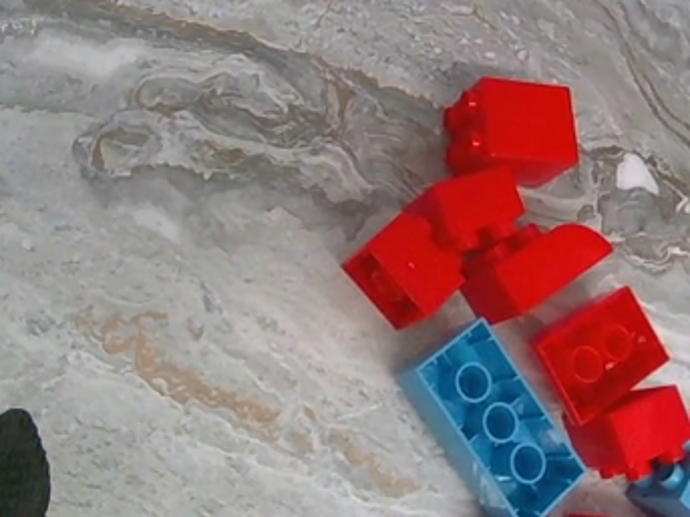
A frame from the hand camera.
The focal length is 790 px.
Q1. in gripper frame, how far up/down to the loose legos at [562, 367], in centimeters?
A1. Down 11.3 centimeters.

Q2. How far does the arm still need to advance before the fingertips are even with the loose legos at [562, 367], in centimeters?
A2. Around 15.5 centimeters.

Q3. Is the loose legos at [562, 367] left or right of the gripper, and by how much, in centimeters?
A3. Right 5.1 centimeters.

